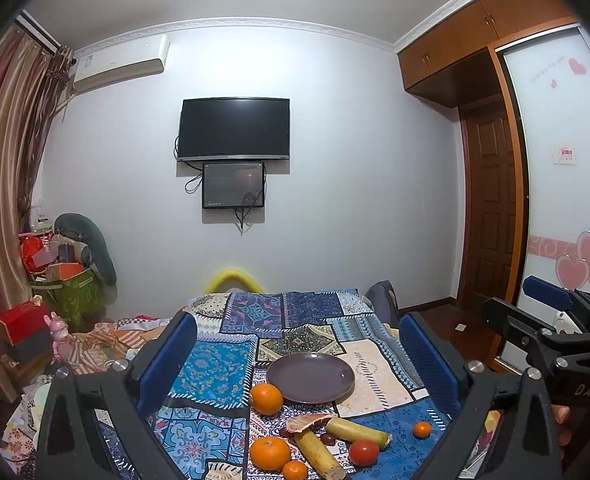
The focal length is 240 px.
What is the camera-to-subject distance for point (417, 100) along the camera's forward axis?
175.0 centimetres

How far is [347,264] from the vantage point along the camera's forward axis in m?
1.769

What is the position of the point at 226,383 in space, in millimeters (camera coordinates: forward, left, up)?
(464, 155, -320)

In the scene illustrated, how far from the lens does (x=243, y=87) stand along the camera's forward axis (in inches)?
56.77

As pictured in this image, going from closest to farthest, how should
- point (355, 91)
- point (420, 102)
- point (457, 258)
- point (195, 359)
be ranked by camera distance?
point (195, 359) → point (355, 91) → point (420, 102) → point (457, 258)

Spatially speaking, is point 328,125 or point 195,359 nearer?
point 195,359

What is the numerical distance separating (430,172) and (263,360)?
6.649 feet

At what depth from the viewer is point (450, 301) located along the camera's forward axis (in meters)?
2.079

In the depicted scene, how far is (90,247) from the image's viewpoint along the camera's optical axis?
1183 millimetres

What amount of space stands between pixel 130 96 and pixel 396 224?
7.570 feet

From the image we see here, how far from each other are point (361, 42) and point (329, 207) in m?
1.555

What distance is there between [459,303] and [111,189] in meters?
3.153

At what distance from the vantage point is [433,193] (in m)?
1.887

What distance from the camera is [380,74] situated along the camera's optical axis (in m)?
1.644

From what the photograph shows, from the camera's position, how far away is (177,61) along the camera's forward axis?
1.292 metres

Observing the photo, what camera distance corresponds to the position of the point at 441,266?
6.630ft

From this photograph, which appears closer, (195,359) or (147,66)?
(195,359)

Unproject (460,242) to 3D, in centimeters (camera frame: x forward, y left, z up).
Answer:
(198.7, -161.2, -2.1)

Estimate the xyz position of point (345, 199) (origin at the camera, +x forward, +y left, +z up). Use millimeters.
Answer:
(1704, -363, 293)

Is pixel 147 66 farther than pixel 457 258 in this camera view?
No

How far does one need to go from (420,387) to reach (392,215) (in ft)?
5.143

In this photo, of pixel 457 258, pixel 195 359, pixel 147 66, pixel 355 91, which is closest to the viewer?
pixel 195 359

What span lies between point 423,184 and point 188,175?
1839 millimetres
